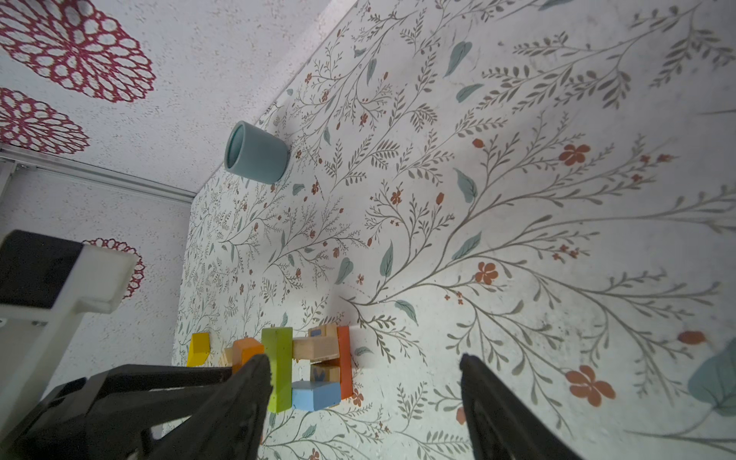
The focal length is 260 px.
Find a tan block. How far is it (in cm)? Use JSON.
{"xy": [315, 349], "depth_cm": 21.2}
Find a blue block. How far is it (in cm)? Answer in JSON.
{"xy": [312, 395], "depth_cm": 20.1}
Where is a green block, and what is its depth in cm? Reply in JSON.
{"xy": [274, 336], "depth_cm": 22.2}
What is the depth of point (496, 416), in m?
0.07
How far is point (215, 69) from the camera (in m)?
0.49
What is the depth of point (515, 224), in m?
0.18
